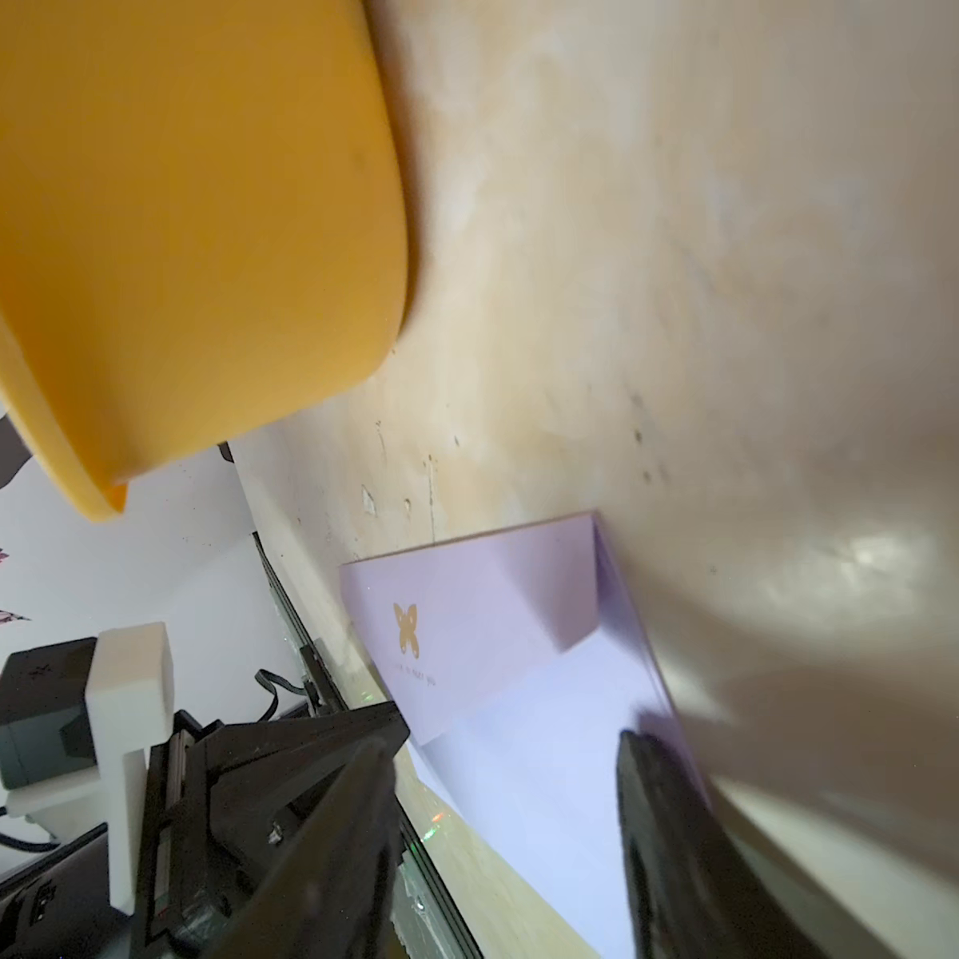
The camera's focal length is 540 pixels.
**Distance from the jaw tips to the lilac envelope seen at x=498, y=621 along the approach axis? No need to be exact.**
The lilac envelope seen at x=498, y=621: 3 centimetres.

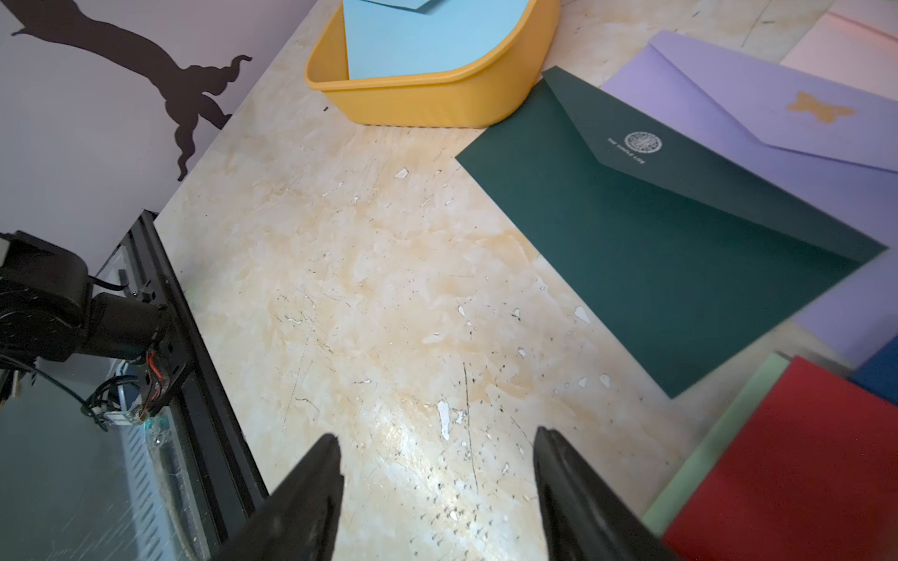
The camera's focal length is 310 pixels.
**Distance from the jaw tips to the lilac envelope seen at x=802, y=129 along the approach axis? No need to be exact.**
The lilac envelope seen at x=802, y=129: 12 centimetres.

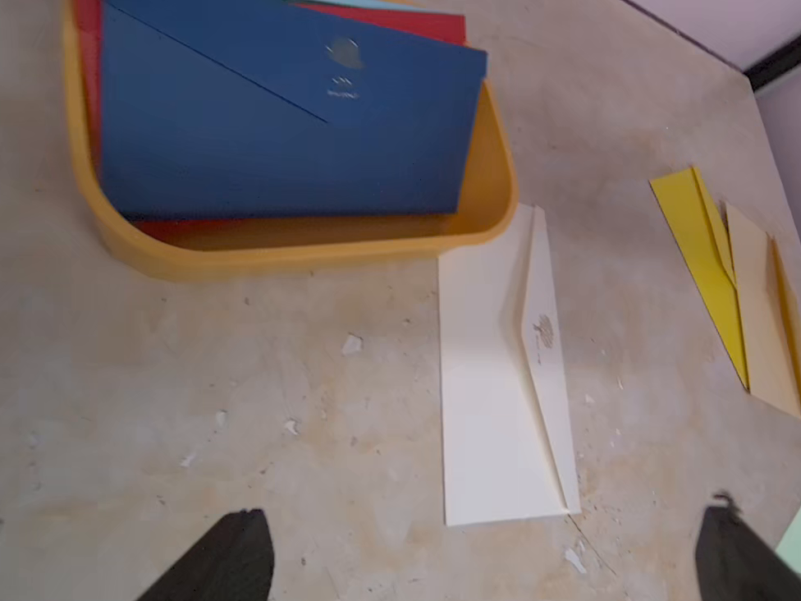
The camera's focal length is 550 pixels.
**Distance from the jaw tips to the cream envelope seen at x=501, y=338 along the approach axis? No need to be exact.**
The cream envelope seen at x=501, y=338: 26 centimetres.

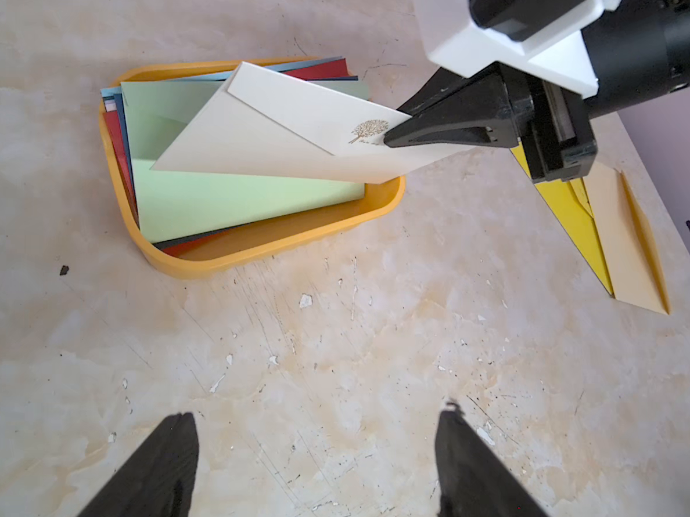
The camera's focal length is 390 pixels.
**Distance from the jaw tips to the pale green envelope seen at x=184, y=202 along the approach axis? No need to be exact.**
The pale green envelope seen at x=184, y=202: 20 centimetres.

